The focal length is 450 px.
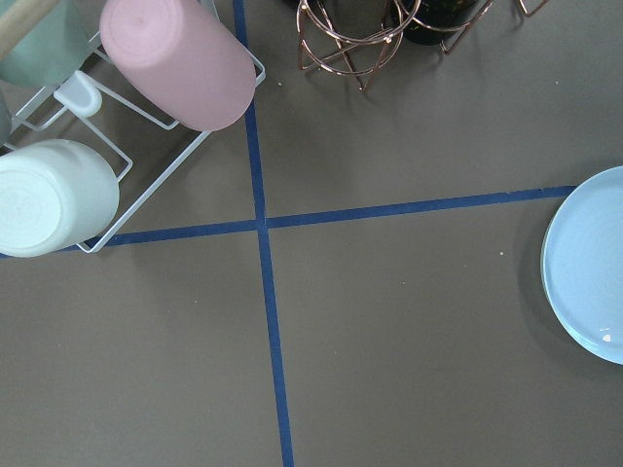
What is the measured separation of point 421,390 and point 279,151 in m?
0.258

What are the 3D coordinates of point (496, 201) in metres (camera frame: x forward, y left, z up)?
(0.427, -0.174, 0.032)

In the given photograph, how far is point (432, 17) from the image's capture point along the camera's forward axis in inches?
14.56

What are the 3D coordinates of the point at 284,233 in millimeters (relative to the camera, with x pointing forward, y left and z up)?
(417, 25, 2)

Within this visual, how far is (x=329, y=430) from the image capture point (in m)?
0.416

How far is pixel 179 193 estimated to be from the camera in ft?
1.356

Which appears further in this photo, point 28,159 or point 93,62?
point 93,62

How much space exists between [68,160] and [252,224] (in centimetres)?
16.6

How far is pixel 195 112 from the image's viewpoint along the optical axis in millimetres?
310

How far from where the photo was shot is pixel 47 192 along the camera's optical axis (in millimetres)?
278

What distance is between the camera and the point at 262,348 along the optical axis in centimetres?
41.4

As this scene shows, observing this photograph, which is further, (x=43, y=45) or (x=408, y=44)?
(x=408, y=44)

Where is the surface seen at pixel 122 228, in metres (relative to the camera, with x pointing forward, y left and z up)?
(0.410, 0.172, 0.007)

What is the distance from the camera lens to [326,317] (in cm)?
41.8

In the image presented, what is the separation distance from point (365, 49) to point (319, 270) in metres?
0.211

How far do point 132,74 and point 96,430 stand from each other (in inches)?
12.51

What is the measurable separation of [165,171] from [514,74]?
338mm

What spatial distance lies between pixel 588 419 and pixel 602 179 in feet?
0.746

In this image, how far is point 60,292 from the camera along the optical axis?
1.335 ft

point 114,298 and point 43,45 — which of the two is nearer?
point 43,45

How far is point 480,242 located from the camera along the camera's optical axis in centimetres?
42.6
